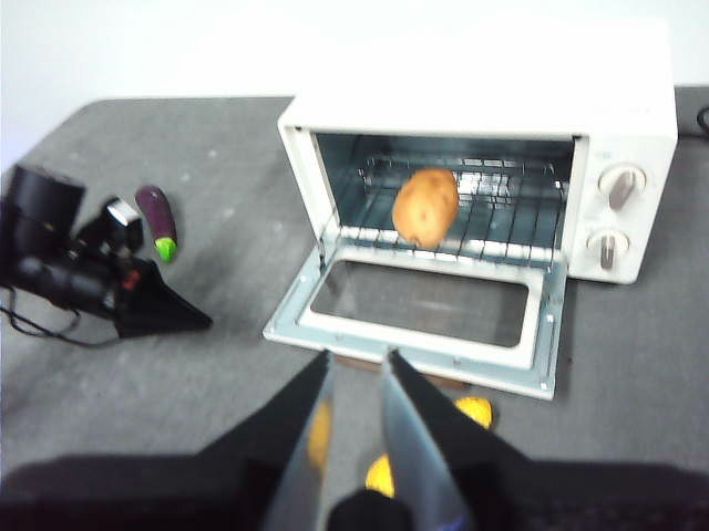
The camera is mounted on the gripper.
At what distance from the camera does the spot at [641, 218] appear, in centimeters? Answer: The spot at [641, 218] sits about 44.8 cm away.
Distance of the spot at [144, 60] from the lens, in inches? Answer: I'd say 39.7 in.
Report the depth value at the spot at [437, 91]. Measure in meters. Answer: That's 0.491 m.
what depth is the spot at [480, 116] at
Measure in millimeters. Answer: Close to 447 mm.
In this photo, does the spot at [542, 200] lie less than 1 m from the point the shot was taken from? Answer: yep
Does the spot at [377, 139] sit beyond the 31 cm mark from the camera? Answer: yep
